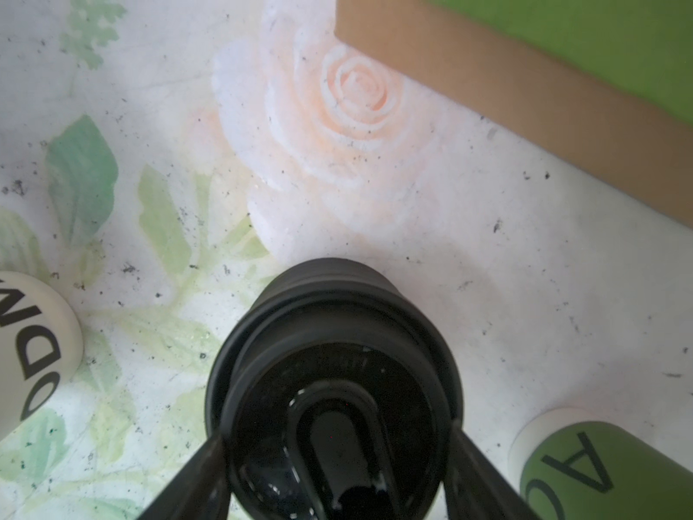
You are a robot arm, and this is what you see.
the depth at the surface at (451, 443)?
3.2 inches
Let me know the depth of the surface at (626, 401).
6.5 inches
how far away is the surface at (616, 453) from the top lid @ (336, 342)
5.6 inches
